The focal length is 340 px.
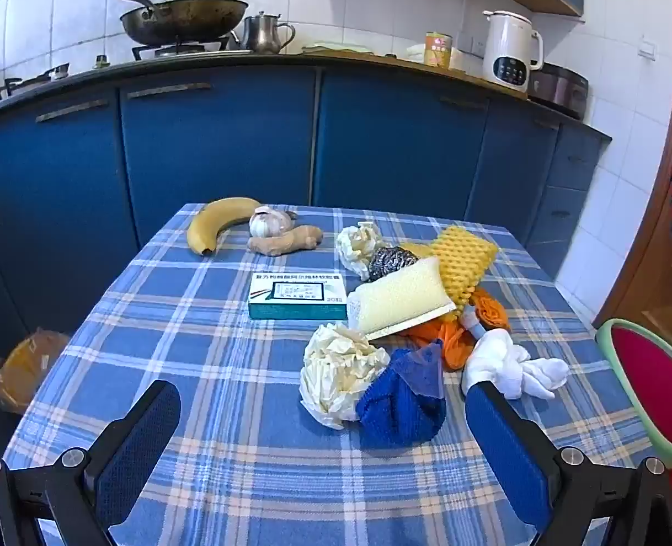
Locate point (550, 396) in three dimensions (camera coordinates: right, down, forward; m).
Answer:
(0.165, 0.092, 0.210)

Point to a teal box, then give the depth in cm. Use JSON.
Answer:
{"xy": [298, 297], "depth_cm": 30.7}

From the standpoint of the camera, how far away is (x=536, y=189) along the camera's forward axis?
101.0cm

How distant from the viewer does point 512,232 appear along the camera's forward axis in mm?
1080

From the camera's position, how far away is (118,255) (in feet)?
2.020

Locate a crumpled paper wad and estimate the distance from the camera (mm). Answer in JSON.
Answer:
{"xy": [336, 377], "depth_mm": 207}

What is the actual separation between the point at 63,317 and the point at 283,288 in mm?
682

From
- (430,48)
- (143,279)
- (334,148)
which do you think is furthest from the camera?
(430,48)

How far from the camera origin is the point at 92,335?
10.03 inches

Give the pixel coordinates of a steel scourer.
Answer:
(392, 261)

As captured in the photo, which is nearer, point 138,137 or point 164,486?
point 164,486

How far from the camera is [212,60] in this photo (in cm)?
49.6

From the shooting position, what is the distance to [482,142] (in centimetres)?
81.8

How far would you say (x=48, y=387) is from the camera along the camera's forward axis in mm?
195

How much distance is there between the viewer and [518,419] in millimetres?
82

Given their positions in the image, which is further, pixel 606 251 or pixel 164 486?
pixel 606 251

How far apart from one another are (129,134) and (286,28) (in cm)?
62.2

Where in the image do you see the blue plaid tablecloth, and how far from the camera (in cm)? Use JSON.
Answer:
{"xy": [235, 459], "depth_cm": 18.8}

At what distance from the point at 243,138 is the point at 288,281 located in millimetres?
409

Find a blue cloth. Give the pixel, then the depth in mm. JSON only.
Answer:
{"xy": [402, 410], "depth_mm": 197}

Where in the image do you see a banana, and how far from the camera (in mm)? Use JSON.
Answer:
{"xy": [214, 224], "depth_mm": 415}

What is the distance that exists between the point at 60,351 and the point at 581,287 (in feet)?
6.217

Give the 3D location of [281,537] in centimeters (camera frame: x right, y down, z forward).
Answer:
(-3.0, 14.9, 14.8)
